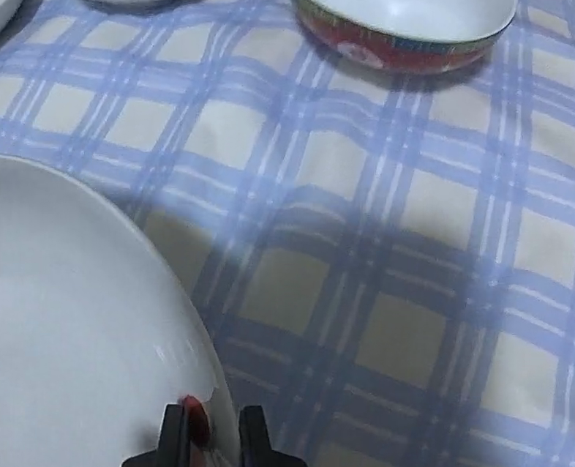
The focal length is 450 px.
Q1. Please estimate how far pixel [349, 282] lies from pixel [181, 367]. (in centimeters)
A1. Approx. 7.2 centimeters.

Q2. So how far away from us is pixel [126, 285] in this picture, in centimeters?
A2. Approx. 13.1 centimeters.

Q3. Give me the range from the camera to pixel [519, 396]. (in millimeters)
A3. Approx. 142 millimeters.

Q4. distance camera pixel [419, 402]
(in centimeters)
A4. Approx. 14.7 centimeters.

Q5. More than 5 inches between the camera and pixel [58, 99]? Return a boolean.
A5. True

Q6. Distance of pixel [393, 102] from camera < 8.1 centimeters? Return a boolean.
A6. False

